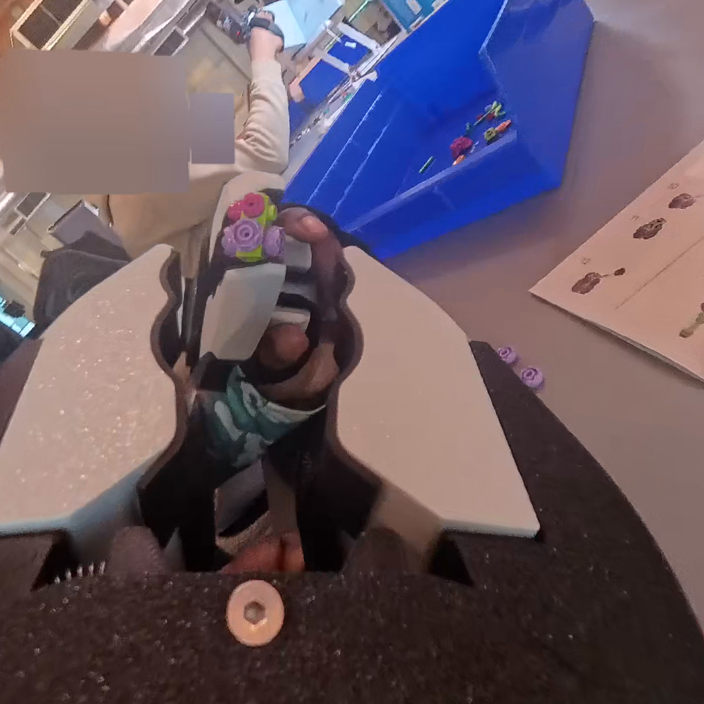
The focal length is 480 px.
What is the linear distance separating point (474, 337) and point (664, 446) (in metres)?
0.111

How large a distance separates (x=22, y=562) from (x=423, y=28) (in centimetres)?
59.1

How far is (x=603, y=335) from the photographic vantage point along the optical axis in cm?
22.8

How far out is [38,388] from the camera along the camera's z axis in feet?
0.244

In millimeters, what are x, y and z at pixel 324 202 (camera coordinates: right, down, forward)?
(-31, -147, 443)

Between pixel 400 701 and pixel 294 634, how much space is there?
0.011m

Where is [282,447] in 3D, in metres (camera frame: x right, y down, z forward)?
(-0.051, 0.059, 0.327)

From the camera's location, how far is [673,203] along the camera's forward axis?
0.809ft

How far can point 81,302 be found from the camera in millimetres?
91

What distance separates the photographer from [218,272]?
15.2 centimetres

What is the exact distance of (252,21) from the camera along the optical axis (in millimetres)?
1196

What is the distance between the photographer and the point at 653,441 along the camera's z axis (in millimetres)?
189

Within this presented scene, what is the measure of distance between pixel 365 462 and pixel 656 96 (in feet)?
1.131

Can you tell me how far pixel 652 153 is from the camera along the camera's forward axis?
0.280 metres

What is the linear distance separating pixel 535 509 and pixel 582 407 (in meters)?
0.154

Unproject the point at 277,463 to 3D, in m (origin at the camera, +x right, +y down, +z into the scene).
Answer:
(-0.054, 0.069, 0.326)

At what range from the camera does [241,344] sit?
16.9cm
